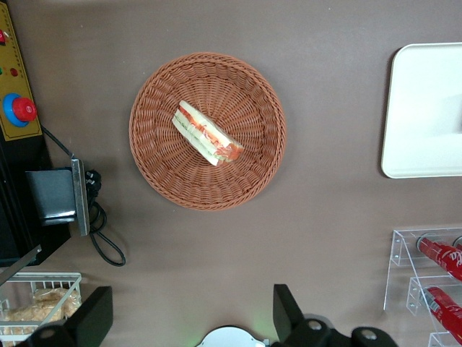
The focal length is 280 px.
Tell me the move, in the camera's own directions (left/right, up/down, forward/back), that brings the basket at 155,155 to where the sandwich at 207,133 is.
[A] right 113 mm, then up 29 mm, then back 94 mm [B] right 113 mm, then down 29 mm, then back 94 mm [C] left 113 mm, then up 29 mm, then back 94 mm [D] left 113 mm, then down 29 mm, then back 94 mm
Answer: [A]
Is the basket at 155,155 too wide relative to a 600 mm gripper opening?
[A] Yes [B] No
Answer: [B]
